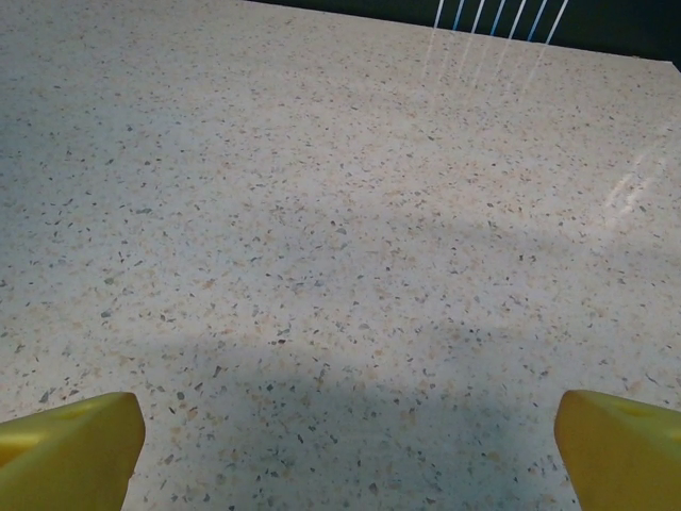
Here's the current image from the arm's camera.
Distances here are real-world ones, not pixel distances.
| Euclidean the spot at pixel (447, 433)–the spot at pixel (40, 449) | 13.0 cm |
| the spot at pixel (275, 341) depth (from camera) | 17.3 cm |
| the spot at pixel (152, 303) distance from viewpoint | 17.8 cm |
| the spot at pixel (447, 433) z distance from camera | 15.5 cm |
| the spot at pixel (40, 449) z distance from camera | 6.6 cm |
| the spot at pixel (296, 118) depth | 27.5 cm |
| the spot at pixel (145, 101) z-depth | 27.1 cm |
